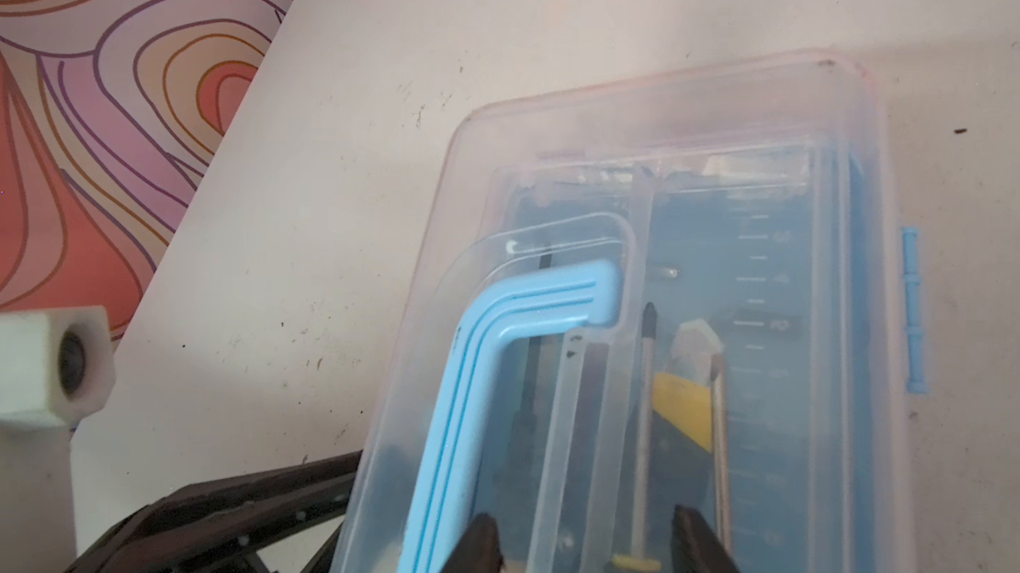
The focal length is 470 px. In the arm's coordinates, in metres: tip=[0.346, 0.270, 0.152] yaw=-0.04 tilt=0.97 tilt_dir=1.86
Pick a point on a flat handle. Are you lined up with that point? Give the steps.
Flat handle: at (485, 373)
Spot straight below the gripper: (705, 517)
Error right in the image ≈ -0.037 m
Error up in the image ≈ 0.039 m
Image right, in the arm's axes = (cos(yaw), sin(yaw)) = (cos(-0.04), sin(-0.04)) = (0.999, -0.040)
Image up, in the arm's axes = (-sin(yaw), cos(yaw)) = (0.040, 0.999)
Move = error right · image right + error up · image up = -0.037 · (0.999, -0.040) + 0.039 · (0.040, 0.999) = (-0.035, 0.040) m
Goal = tip + move = (0.346, 0.270) + (-0.035, 0.040) = (0.311, 0.310) m
Length of the move = √((-0.035)² + 0.040²) = 0.053 m
Lined up (within 0.02 m)? 0.053 ≥ 0.02, so no
